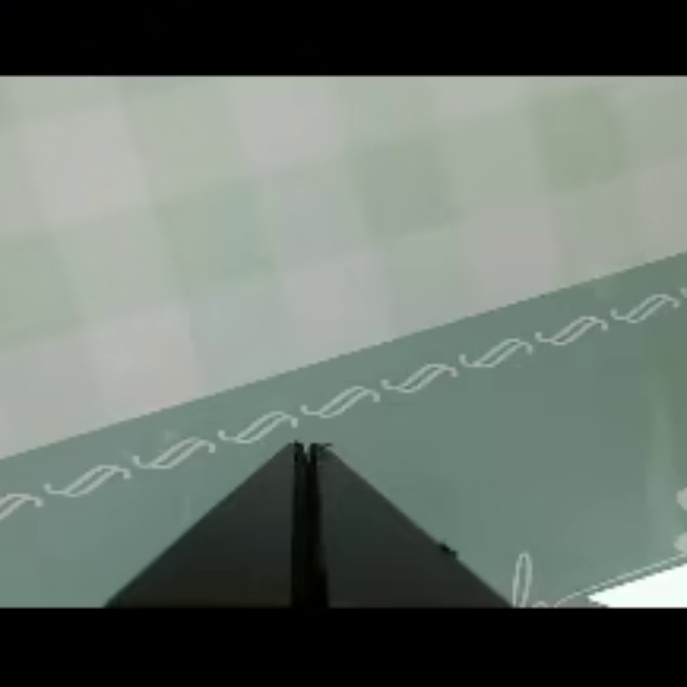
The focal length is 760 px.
- Please give distance of the spot at pixel column 625, row 394 from the spot at pixel column 261, row 197. Report lengths in centimetres. A rough figure will do. Number only.
= 18
- Please give distance of the spot at pixel column 26, row 447 from the spot at pixel column 454, row 460. Report lengths in centimetres. A rough figure will do. Number only.
= 17
- Please give distance of the spot at pixel column 422, row 384 from the spot at pixel column 30, row 172. Report lengths in centimetres. A rough figure will do. Number only.
= 17
- Depth to the spot at pixel column 26, row 447, please. Report lengths in centimetres. A rough figure will do. Number only.
= 29
- depth of the spot at pixel column 30, row 172
Report lengths in centimetres. A rough figure will do. Number only.
= 28
- I'd like the distance from the camera to the spot at pixel column 422, row 384. Report lengths in centimetres. A rough figure will do. Number only.
= 32
- At what distance from the camera does the spot at pixel column 634, row 470 appear in centimetres? A rough figure will do. Number only.
= 34
